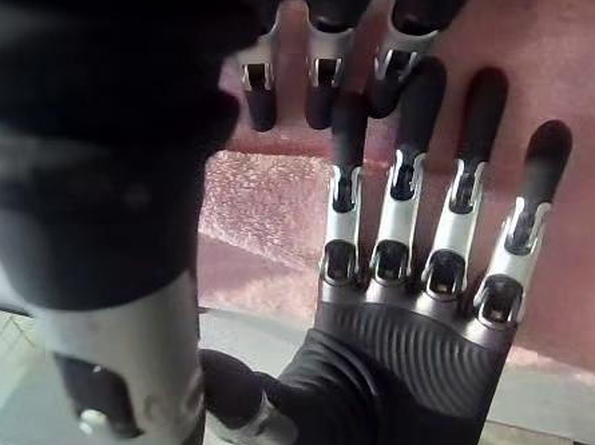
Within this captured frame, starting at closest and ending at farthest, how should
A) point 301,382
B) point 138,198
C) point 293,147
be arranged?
1. point 138,198
2. point 301,382
3. point 293,147

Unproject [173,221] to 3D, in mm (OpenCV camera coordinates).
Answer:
(-20, 0, 64)

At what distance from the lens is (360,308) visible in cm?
16.2

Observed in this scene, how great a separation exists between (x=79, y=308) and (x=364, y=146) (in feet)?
0.430

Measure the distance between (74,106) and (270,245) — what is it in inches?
7.86

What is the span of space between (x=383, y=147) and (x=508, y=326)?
0.085 metres

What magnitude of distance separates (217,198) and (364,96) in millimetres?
106

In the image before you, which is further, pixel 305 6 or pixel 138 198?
pixel 305 6

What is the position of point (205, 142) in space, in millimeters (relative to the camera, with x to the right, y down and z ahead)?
(-15, -13, 65)

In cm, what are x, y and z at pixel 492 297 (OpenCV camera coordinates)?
(7.0, 2.7, 15.0)

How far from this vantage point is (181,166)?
0.061 metres

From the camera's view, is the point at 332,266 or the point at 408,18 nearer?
the point at 408,18

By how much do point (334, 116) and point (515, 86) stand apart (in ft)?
0.236

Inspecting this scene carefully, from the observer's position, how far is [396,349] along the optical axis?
0.528 feet

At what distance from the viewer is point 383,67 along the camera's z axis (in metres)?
0.144

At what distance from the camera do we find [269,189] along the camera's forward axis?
219 millimetres

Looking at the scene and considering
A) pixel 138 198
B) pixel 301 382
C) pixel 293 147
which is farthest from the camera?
pixel 293 147

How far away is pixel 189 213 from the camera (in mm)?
68

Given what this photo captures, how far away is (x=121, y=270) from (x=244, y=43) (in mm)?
44

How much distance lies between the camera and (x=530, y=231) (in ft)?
0.490

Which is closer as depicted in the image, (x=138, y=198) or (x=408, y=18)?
(x=138, y=198)

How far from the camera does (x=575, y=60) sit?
0.511 feet

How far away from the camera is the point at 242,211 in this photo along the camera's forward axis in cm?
23.1
